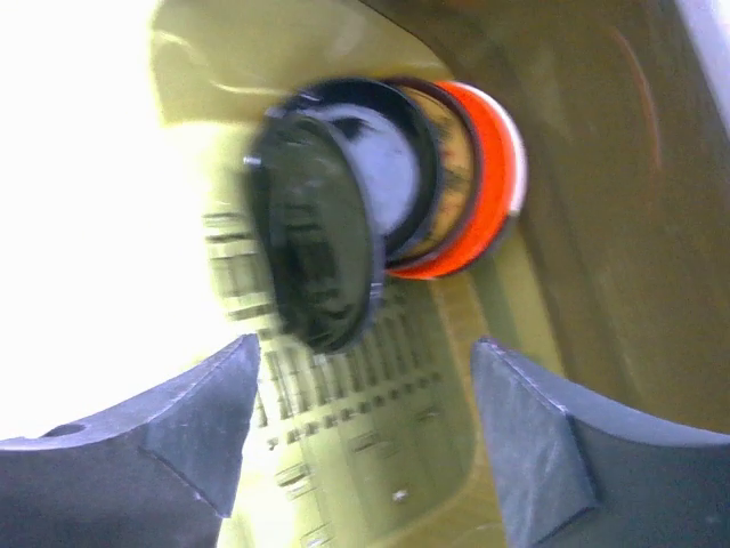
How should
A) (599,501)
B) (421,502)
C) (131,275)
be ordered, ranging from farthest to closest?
(421,502) → (131,275) → (599,501)

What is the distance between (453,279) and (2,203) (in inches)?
13.31

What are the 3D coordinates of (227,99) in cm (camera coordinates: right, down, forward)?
(-10.6, -13.0, 32.3)

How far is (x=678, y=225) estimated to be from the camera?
9.50 inches

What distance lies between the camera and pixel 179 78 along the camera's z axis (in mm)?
282

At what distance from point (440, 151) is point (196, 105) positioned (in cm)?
17.5

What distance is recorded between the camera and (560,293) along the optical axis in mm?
316

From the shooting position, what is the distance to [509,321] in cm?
36.3

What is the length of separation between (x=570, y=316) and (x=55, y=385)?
0.340 metres

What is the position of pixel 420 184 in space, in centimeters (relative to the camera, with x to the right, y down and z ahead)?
(3.3, -6.7, 31.6)

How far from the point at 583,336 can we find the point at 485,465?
0.155 m

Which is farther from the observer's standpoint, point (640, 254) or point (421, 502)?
point (421, 502)

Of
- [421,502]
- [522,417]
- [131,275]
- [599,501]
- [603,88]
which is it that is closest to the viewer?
[599,501]

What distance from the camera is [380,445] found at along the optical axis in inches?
14.00

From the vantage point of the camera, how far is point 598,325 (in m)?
0.301

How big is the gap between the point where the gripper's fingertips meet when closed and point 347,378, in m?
0.216

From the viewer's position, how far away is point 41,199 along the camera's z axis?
0.964ft

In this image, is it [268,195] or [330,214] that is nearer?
[330,214]

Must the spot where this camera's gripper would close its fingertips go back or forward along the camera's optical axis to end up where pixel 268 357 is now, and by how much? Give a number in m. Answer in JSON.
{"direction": "forward", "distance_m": 0.179}

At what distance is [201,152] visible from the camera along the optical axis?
33.5 centimetres

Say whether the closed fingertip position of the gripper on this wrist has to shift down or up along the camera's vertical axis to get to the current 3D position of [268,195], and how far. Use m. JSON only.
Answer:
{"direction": "up", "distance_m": 0.079}

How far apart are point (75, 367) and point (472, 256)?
27.1cm

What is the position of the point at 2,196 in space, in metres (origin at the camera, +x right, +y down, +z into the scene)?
(-0.237, -0.053, 0.283)

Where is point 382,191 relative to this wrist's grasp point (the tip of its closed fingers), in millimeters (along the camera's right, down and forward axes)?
(9, -83, 163)

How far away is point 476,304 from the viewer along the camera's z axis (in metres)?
0.394

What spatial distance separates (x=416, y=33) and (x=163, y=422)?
0.988 feet

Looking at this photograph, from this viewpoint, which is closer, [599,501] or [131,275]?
[599,501]
